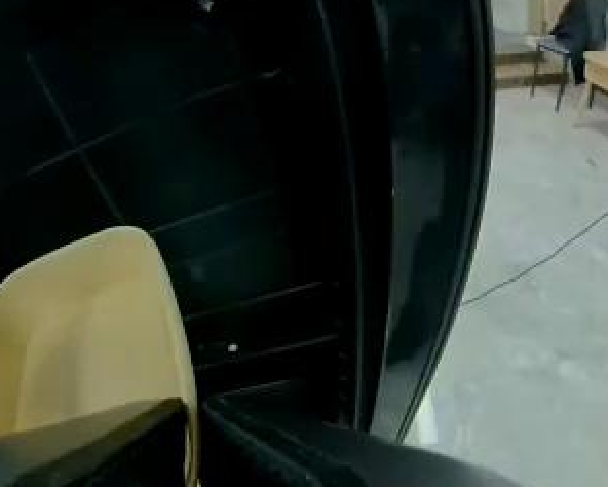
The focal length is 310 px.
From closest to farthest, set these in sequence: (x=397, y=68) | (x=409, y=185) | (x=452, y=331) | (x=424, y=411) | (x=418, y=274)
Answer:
(x=397, y=68), (x=409, y=185), (x=418, y=274), (x=424, y=411), (x=452, y=331)

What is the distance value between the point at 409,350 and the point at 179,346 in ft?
0.669

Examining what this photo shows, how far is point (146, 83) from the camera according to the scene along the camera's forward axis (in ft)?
0.634

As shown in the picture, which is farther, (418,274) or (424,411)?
(424,411)

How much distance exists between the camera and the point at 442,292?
8.20 inches

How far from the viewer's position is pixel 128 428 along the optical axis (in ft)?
0.228

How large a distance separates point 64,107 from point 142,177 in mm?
90

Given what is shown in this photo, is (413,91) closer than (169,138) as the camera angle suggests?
Yes

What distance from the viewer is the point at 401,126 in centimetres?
14.5

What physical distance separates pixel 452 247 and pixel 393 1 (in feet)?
0.422

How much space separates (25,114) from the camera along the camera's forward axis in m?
0.165

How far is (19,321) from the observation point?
0.128 metres

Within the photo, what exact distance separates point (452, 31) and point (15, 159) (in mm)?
305

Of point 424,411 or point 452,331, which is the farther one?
point 452,331

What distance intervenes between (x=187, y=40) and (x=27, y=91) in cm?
13.0

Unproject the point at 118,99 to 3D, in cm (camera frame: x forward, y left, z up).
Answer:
(19.3, 13.3, 11.3)

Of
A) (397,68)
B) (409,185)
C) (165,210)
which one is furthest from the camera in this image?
(165,210)

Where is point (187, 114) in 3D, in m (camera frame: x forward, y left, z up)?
(0.219, 0.085, 0.102)

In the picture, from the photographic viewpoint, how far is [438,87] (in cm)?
13.1

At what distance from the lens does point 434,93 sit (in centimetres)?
13.3

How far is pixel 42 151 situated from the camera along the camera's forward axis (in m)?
0.190

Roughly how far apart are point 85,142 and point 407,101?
9.15 inches

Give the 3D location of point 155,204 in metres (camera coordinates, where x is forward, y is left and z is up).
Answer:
(0.264, 0.136, 0.038)
